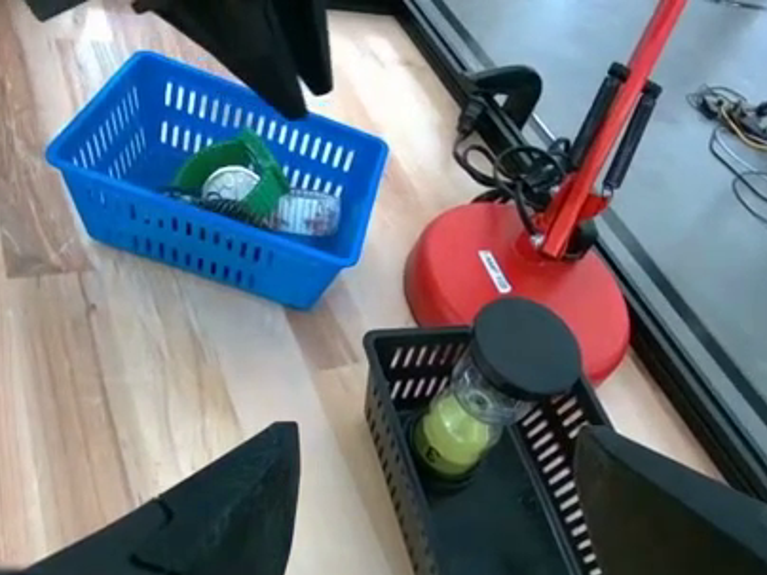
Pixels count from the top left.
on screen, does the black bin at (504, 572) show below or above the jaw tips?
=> The black bin at (504, 572) appears below the jaw tips in the picture.
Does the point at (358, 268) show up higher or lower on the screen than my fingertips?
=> In the shot, the point at (358, 268) appears higher than the fingertips.
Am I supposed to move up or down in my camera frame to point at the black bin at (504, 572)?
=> Down, as the camera sees it.
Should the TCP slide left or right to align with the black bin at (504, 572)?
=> Right!
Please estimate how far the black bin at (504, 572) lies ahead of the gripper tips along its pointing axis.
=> That'd be 13.9 centimeters.
